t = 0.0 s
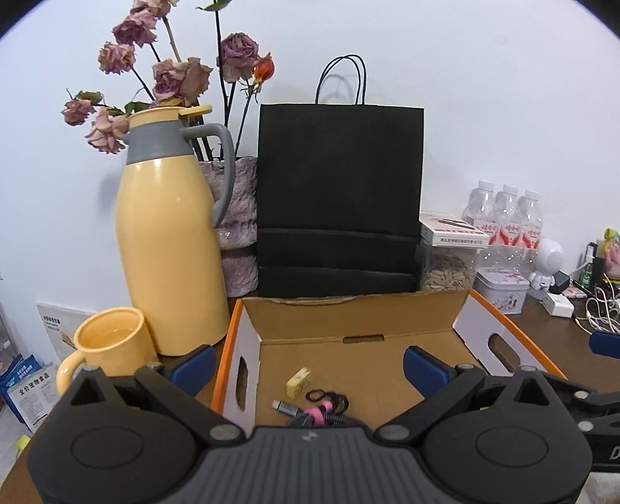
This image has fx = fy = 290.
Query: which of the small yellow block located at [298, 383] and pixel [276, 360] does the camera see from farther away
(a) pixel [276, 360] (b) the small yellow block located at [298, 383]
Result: (a) pixel [276, 360]
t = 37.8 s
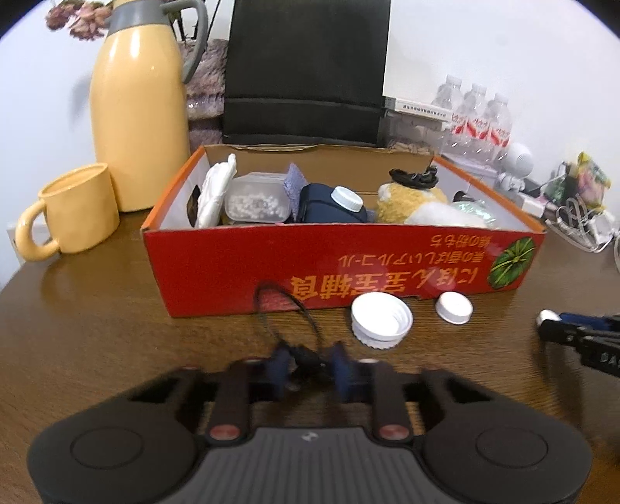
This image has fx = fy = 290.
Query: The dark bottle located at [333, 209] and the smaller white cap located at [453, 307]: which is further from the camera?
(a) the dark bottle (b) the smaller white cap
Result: (a) the dark bottle
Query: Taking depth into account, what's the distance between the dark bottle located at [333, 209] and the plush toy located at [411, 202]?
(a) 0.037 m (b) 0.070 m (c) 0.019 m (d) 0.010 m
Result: (b) 0.070 m
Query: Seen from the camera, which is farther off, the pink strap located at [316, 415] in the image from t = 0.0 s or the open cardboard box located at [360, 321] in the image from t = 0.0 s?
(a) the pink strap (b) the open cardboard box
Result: (b) the open cardboard box
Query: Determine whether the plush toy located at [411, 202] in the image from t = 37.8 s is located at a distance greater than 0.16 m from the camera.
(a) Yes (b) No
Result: (a) Yes
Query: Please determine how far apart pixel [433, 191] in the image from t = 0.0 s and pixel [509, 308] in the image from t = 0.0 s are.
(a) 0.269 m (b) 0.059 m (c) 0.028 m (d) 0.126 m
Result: (a) 0.269 m
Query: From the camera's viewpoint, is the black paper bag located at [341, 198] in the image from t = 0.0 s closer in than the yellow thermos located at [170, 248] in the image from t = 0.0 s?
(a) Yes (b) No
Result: (b) No
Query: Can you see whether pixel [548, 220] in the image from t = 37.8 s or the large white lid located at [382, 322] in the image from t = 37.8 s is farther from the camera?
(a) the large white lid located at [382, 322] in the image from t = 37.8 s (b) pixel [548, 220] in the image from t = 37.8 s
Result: (b) pixel [548, 220] in the image from t = 37.8 s
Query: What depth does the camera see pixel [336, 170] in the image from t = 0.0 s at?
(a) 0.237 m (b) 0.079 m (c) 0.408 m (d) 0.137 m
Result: (c) 0.408 m
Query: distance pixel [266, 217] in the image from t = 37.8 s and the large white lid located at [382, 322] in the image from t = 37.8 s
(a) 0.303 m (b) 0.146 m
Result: (b) 0.146 m
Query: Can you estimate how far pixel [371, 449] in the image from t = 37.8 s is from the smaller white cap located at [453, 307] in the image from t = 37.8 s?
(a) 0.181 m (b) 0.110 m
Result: (a) 0.181 m
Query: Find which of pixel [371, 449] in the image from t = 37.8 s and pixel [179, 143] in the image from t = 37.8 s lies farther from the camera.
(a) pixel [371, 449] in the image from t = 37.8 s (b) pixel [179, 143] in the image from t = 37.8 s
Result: (b) pixel [179, 143] in the image from t = 37.8 s
